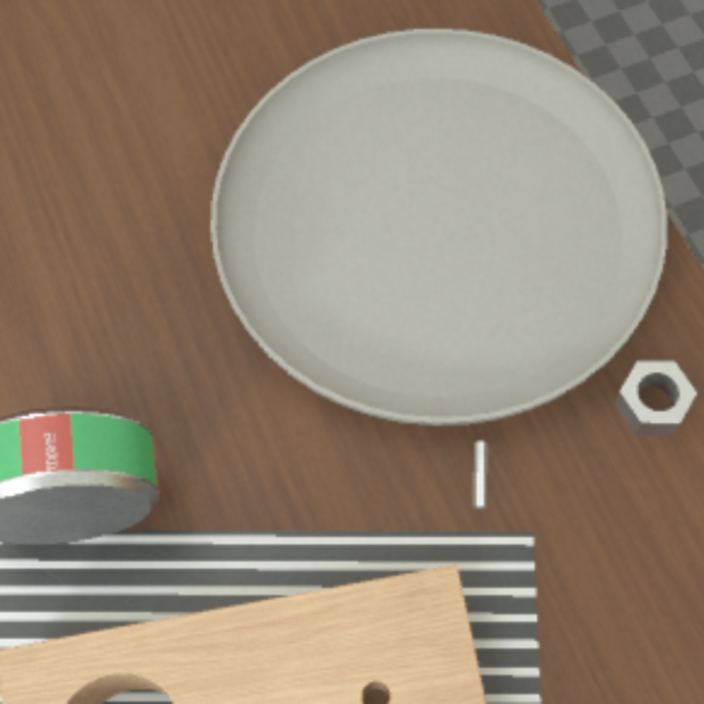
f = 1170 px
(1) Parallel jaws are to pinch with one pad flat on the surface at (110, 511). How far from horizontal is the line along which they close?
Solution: Roughly 0 deg
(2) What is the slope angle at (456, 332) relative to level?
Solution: Roughly 0 deg
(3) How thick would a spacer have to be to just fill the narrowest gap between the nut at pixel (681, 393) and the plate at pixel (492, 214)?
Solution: Roughly 0.010m
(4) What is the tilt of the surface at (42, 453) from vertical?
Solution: Roughly 85 deg
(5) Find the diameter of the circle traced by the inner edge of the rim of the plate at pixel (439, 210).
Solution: Roughly 0.229m
